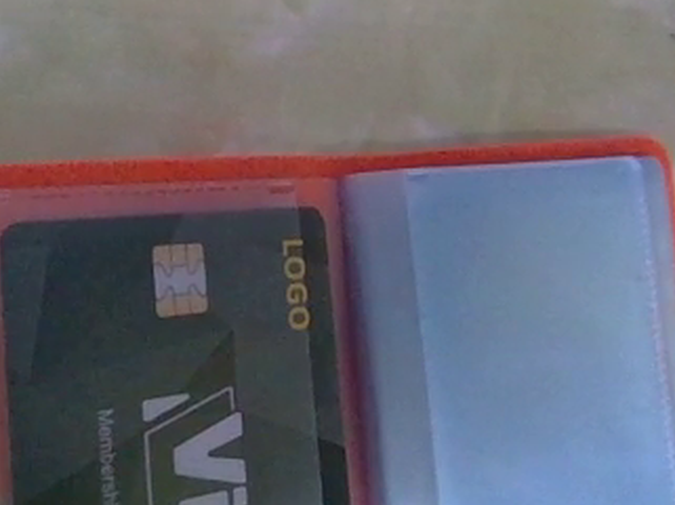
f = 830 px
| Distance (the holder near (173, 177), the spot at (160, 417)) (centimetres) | 4 |
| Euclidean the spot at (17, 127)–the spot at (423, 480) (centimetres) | 10 |
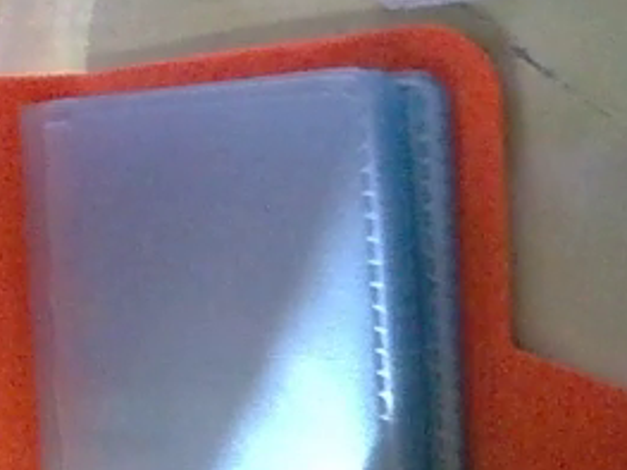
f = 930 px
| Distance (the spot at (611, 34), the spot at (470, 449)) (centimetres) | 4 |
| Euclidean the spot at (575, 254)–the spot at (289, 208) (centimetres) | 3 |
